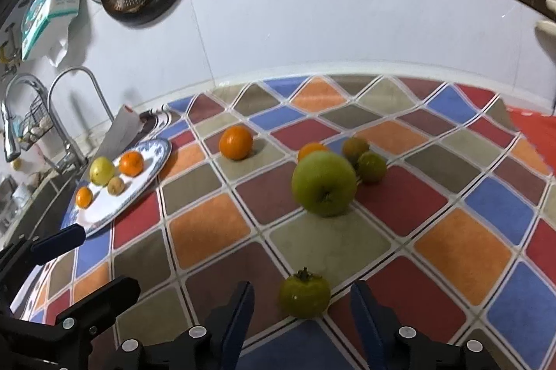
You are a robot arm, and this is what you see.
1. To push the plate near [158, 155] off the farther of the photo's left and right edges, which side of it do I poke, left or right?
left
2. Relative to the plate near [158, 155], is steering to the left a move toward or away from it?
toward
